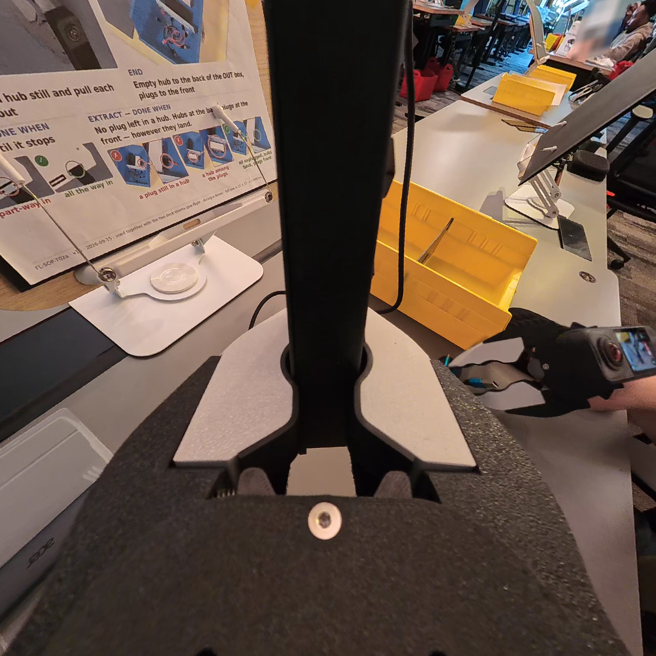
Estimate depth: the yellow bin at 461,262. The camera is 0.527 metres from the yellow bin at 461,262.
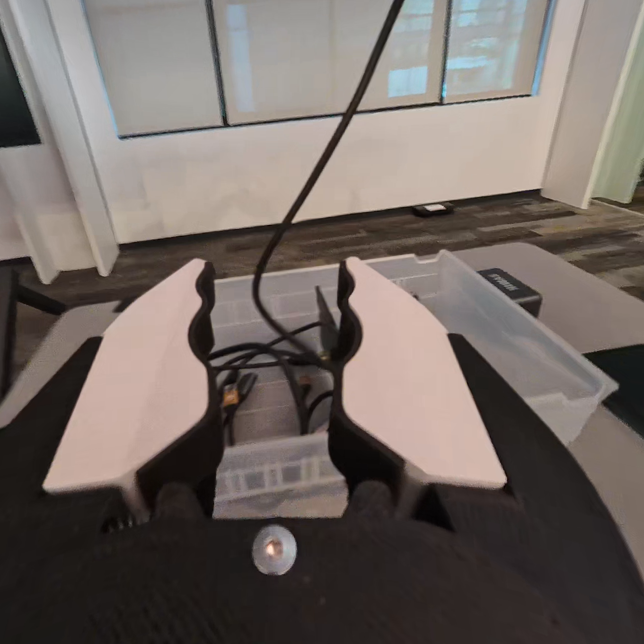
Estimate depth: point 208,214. The camera is 2.614 metres from point 208,214.
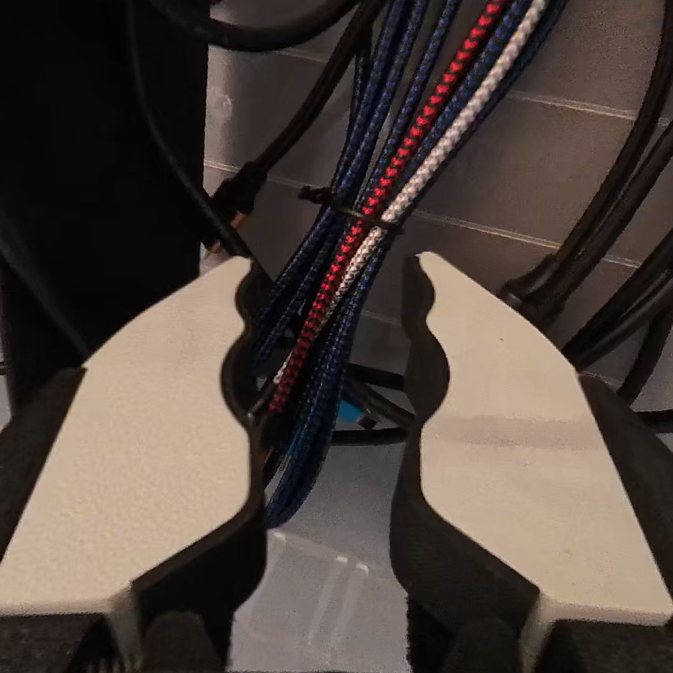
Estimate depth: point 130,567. The camera is 0.067 metres from point 130,567.
